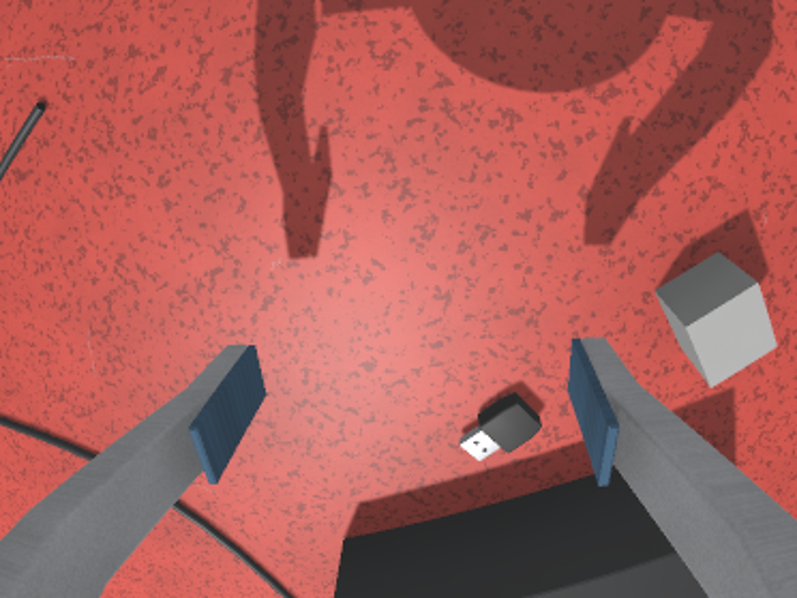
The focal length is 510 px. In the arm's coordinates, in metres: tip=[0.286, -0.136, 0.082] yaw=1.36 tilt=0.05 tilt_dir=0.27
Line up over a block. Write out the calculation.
Block: pixel (718, 318)
Going straight down, the gripper lands at: (418, 300)
Offset right in the image ≈ 0.095 m
Offset up in the image ≈ 0.004 m
Image right, in the arm's axes = (cos(yaw), sin(yaw)) = (cos(1.36), sin(1.36)) = (0.209, 0.978)
Image up, in the arm's axes = (-sin(yaw), cos(yaw)) = (-0.978, 0.209)
Move = offset right * image right + offset up * image up = 0.095 * (0.209, 0.978) + 0.004 * (-0.978, 0.209) = (0.016, 0.094) m
Target = tip + move = (0.286, -0.136) + (0.016, 0.094) = (0.302, -0.042) m
Length of the move = sqrt(0.016^2 + 0.094^2) = 0.095 m
Lined up before the move (within 0.02 m)? 0.095 >= 0.02, so no
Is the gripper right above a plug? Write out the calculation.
Plug: pixel (502, 427)
Going straight down, the gripper lands at: (418, 300)
Offset right in the image ≈ 0.028 m
Offset up in the image ≈ -0.049 m
Image right, in the arm's axes = (cos(yaw), sin(yaw)) = (cos(1.36), sin(1.36)) = (0.209, 0.978)
Image up, in the arm's axes = (-sin(yaw), cos(yaw)) = (-0.978, 0.209)
Move = offset right * image right + offset up * image up = 0.028 * (0.209, 0.978) + (-0.049) * (-0.978, 0.209) = (0.054, 0.017) m
Target = tip + move = (0.286, -0.136) + (0.054, 0.017) = (0.340, -0.119) m
Length of the move = sqrt(0.054^2 + 0.017^2) = 0.057 m
Lined up (within 0.02 m)? 0.057 >= 0.02, so no
